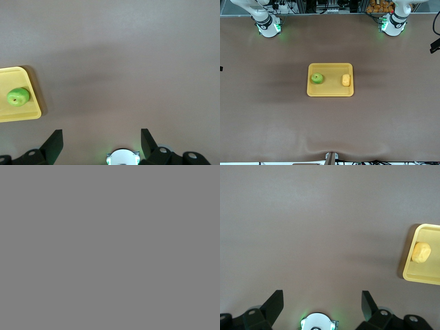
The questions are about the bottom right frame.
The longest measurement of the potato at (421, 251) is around 8.8 centimeters.
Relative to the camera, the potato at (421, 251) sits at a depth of 54.1 centimeters.
